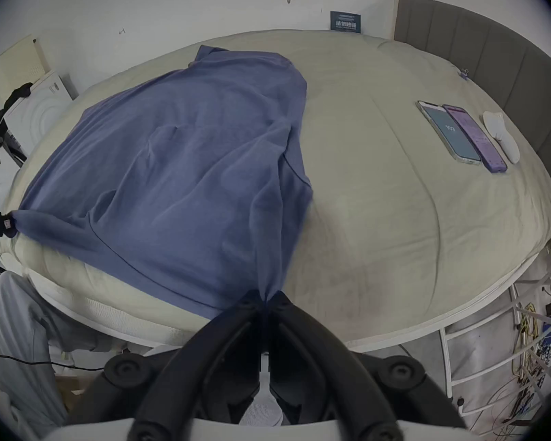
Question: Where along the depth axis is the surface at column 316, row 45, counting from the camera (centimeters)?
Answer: around 39.0cm

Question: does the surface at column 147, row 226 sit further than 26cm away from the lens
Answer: no

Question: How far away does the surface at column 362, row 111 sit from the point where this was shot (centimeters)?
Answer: around 22.0cm

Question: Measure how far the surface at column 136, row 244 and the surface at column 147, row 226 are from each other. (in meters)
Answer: around 0.020m

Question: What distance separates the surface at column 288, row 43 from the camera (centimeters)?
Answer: around 41.6cm

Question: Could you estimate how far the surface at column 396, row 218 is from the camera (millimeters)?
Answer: around 149mm

